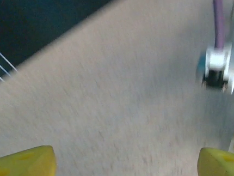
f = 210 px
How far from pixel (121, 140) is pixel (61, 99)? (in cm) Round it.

I'd say 15 cm.

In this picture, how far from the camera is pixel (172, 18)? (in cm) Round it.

Estimated at 45 cm.

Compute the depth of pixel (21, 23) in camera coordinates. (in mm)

Roughly 441 mm from the viewpoint.

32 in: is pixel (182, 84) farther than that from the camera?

No

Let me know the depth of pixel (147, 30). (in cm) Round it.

Maybe 45 cm.

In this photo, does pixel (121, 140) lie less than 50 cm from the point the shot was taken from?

Yes

